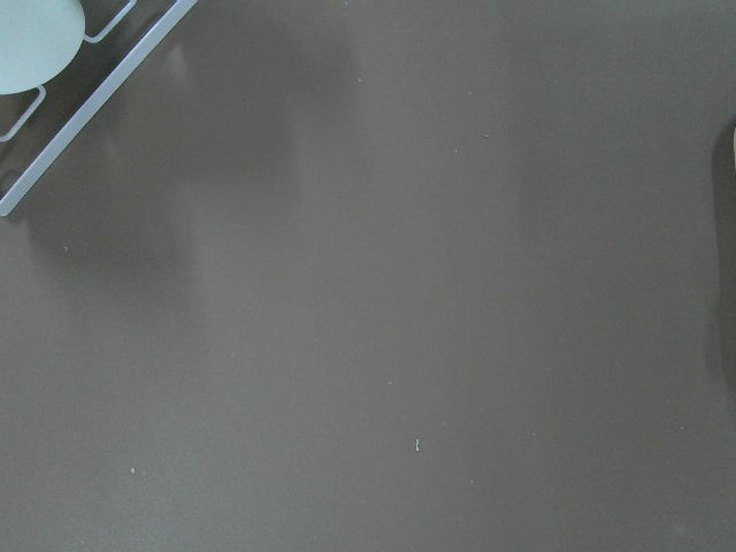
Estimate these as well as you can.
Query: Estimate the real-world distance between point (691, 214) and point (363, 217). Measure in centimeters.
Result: 21.6 centimetres.
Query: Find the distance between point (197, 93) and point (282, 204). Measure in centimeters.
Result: 9.2 centimetres.
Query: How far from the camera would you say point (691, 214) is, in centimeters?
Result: 35.1 centimetres.
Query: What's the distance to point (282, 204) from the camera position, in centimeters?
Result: 35.3 centimetres.
